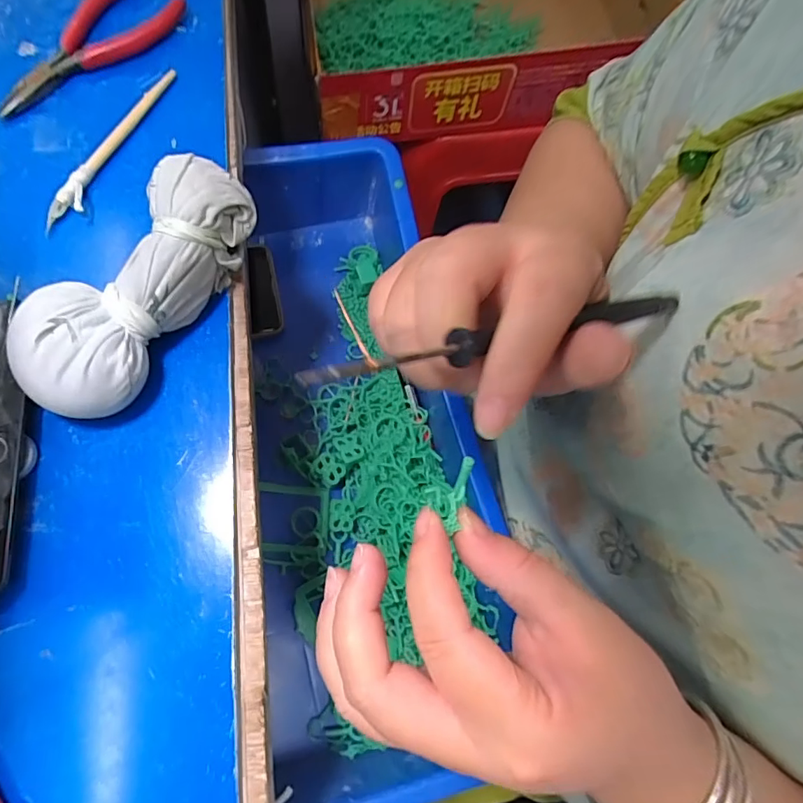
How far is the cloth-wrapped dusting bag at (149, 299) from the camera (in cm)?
23.9
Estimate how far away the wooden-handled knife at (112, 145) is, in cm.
28.0
